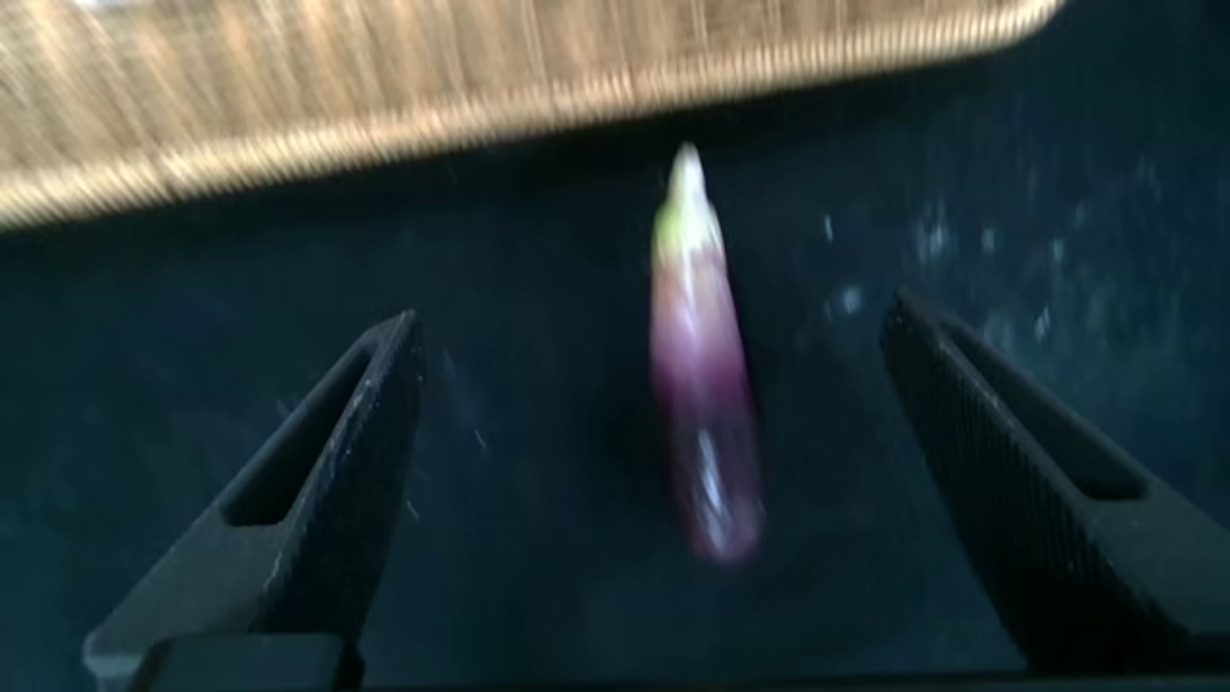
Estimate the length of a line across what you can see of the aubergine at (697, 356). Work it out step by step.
Physical size ≈ 3.6 cm
Endpoints: (652, 365), (743, 348)
Size in the image = sqrt((743 - 652)^2 + (365 - 348)^2) = 93 px
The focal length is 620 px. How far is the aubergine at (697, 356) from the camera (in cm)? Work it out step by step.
Depth = focal length * physical size / size in the image = 620 * 3.6 / 93 = 24.0 cm
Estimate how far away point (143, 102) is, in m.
0.21
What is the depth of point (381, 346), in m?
0.11
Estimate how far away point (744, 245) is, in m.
0.27
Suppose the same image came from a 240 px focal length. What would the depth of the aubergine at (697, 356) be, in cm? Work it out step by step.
Depth = focal length * physical size / size in the image = 240 * 3.6 / 93 = 9.3 cm
